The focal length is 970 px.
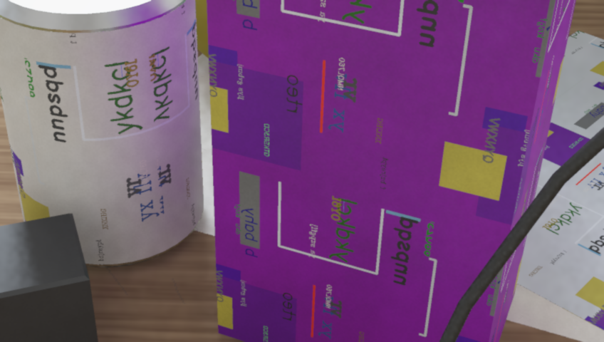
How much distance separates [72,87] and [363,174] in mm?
108

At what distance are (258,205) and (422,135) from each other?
65 mm

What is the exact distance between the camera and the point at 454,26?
250 mm

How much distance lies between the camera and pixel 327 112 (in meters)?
0.280

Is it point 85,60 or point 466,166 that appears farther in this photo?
point 85,60

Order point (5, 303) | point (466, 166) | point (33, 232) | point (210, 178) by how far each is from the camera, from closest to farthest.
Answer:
1. point (466, 166)
2. point (5, 303)
3. point (33, 232)
4. point (210, 178)

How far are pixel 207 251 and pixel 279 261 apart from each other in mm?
76

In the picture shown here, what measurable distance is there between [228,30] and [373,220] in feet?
0.237

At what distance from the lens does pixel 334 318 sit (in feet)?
1.066

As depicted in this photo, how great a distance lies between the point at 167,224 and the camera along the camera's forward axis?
376 mm

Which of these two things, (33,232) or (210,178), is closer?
(33,232)

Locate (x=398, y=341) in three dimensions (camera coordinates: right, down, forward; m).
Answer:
(0.032, 0.056, 0.319)

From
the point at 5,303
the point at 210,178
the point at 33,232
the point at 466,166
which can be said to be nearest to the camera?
the point at 466,166

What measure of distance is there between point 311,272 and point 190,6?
10.4 centimetres

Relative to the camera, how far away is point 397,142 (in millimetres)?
276

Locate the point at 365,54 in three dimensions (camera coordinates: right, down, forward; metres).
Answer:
(0.017, -0.032, 0.265)

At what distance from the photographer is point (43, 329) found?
1.073ft

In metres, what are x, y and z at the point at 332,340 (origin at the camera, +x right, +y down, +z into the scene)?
(0.011, 0.058, 0.331)

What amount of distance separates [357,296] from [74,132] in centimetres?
11.4

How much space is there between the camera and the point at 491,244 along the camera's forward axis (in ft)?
0.929

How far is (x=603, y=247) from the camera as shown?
1.306 feet

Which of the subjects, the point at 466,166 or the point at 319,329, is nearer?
the point at 466,166

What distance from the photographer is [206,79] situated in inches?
19.70
